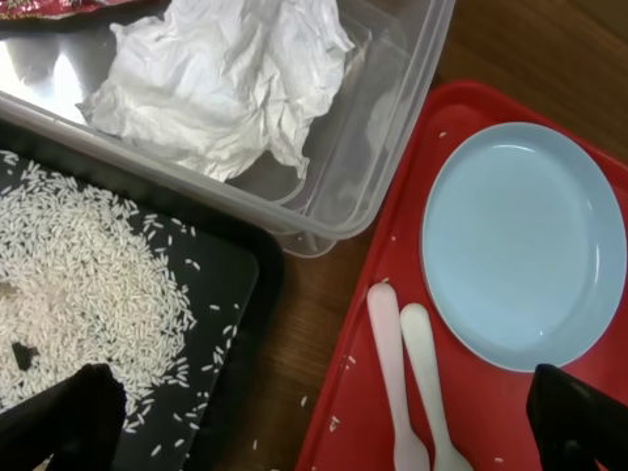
1. Note to self: check how much farther the spot at (455, 317) is from the camera than the spot at (233, 21). I need it in mm. Digits only.
65
2. What's the depth of the spot at (262, 234) in this frame in mm? Digits only.
249
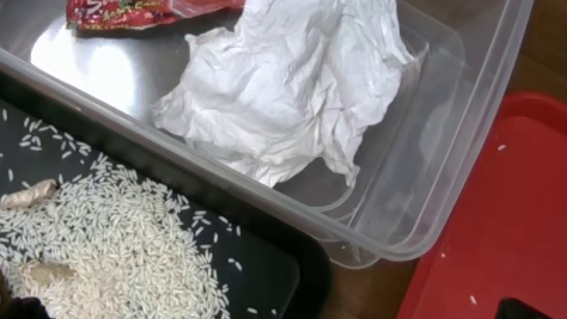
3. What's the depth of the spot at (166, 256) in this frame in mm? Digits only.
278
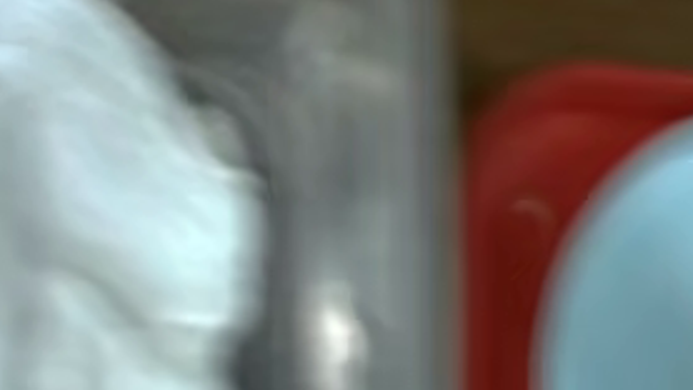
4. What's the depth of the spot at (178, 361) in this frame in mm? Digits only.
220
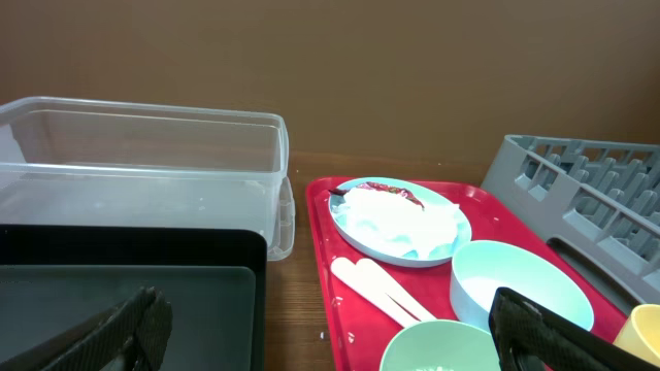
5. What's the depth of the spot at (200, 271) in this frame in mm? Digits only.
329
